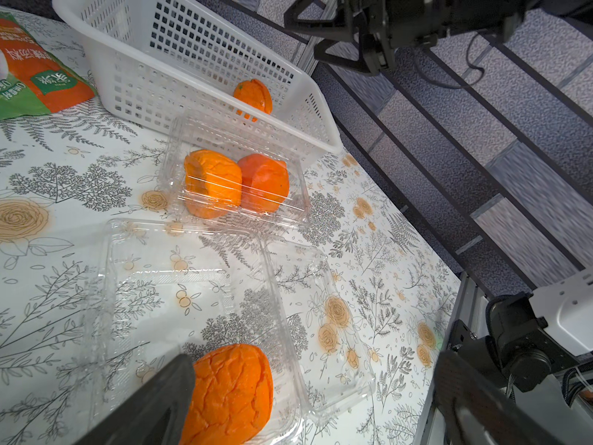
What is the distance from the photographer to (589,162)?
44.5cm

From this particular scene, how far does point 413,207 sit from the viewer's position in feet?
2.21

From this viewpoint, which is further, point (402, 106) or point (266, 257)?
point (402, 106)

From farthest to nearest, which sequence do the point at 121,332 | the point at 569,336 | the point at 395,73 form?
1. the point at 395,73
2. the point at 569,336
3. the point at 121,332

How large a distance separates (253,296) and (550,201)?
2.067 ft

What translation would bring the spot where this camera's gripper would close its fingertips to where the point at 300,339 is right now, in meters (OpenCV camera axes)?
(-0.001, 0.072, 0.184)

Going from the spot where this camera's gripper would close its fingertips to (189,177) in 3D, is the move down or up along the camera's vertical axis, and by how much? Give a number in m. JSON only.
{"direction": "up", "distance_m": 0.096}

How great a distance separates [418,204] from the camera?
664 millimetres

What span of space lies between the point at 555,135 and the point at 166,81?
68.7cm

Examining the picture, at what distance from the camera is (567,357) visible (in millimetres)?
258

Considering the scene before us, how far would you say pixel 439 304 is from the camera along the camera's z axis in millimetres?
469

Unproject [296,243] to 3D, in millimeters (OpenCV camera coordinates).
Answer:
(1, 29, 365)

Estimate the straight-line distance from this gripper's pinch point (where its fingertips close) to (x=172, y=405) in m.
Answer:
0.05

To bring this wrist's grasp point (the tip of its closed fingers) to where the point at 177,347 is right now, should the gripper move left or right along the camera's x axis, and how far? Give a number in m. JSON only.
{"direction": "left", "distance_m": 0.106}

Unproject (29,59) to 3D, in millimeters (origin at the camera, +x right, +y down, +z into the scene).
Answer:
(-296, -170, 296)

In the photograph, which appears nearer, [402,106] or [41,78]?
[41,78]

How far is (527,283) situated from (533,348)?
0.38m

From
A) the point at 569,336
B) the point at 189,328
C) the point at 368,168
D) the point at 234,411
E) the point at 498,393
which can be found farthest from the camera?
the point at 368,168

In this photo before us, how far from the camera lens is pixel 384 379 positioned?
30.4 centimetres

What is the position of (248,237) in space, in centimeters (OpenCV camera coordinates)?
(-6.1, 1.8, 32.9)

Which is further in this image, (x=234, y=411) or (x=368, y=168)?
(x=368, y=168)

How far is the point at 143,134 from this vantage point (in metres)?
0.34

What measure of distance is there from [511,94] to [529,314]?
448 millimetres

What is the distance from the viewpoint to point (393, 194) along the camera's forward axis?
70.1cm

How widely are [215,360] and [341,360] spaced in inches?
6.74

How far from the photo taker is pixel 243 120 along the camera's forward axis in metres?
0.33

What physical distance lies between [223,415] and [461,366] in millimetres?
142
